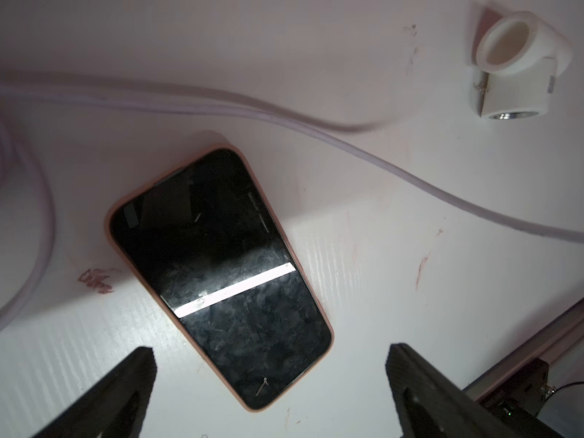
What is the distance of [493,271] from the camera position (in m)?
0.268

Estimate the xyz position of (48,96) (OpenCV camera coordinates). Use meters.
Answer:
(-0.103, -0.048, 0.095)

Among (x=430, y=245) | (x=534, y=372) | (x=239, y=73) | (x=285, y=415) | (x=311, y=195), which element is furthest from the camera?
(x=534, y=372)

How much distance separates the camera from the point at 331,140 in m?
0.159

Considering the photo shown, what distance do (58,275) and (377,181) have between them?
192 millimetres

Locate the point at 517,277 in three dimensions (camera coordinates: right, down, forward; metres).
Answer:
(0.244, 0.059, 0.290)

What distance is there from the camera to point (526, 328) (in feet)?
1.059

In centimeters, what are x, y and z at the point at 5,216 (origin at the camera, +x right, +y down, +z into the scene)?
(-12.3, -0.1, 9.5)

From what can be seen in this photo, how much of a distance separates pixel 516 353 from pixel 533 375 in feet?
0.120

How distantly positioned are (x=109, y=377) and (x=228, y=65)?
0.134 metres

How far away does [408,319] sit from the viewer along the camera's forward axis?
0.223 meters

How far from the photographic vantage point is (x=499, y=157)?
239 millimetres

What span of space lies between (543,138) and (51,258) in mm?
403

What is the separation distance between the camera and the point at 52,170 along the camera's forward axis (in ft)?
0.326

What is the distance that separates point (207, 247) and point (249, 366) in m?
0.076

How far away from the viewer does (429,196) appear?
208 mm

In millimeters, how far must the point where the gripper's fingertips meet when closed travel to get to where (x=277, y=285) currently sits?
53

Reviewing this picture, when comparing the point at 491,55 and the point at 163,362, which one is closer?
the point at 163,362

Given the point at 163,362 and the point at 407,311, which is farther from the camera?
the point at 407,311

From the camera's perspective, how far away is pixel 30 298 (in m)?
0.103

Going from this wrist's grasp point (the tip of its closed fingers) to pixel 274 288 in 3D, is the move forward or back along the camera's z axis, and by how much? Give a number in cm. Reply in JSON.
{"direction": "forward", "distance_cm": 5.1}

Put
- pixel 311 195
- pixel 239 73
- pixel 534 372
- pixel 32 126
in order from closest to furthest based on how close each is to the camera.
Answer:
1. pixel 32 126
2. pixel 239 73
3. pixel 311 195
4. pixel 534 372

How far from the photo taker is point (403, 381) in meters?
0.089

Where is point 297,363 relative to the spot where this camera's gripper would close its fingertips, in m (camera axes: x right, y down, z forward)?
(0.011, 0.040, 0.069)

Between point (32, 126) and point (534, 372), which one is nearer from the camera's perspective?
point (32, 126)

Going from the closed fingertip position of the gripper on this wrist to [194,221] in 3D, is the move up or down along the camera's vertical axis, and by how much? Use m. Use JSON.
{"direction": "up", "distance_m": 0.049}

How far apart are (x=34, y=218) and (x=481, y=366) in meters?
0.407
